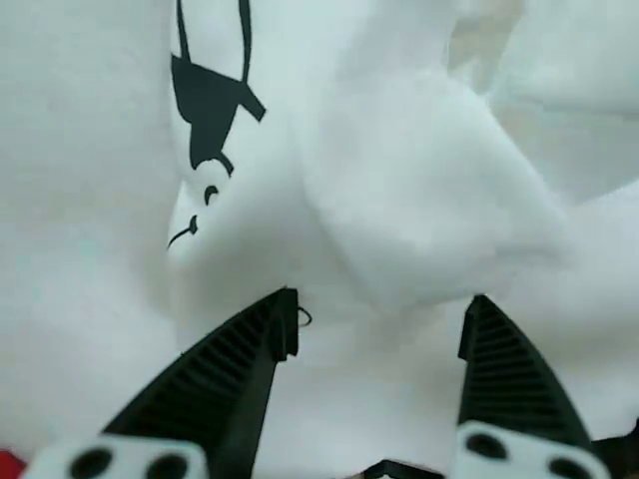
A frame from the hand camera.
Measured in 3D, the distance from point (46, 185) to point (193, 185) is 54mm.
Between point (46, 185) and point (251, 58), the one that lies farther from the camera is point (46, 185).
Of the pair point (344, 344) and point (193, 185), the one farther out is point (344, 344).
